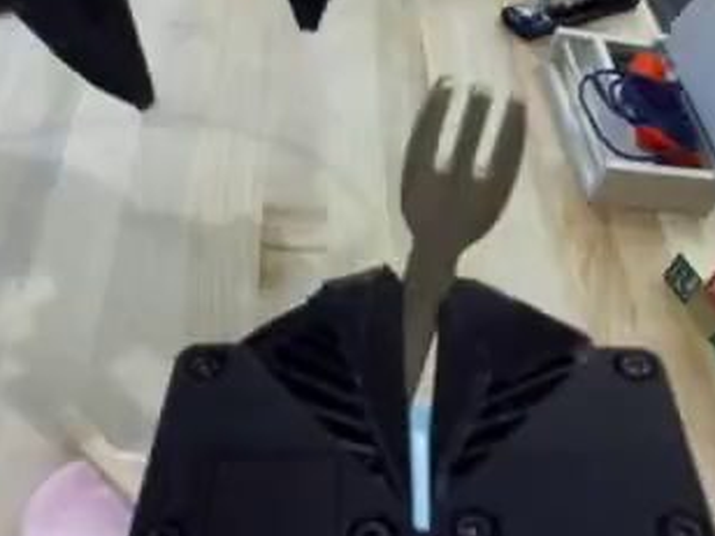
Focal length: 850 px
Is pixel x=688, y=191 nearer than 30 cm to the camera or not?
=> no
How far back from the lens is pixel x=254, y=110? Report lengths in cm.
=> 66.1
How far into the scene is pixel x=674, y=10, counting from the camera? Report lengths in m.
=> 2.671
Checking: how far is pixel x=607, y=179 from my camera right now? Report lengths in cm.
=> 65.3
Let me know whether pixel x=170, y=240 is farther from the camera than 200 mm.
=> yes
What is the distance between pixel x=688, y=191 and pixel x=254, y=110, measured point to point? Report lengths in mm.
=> 351
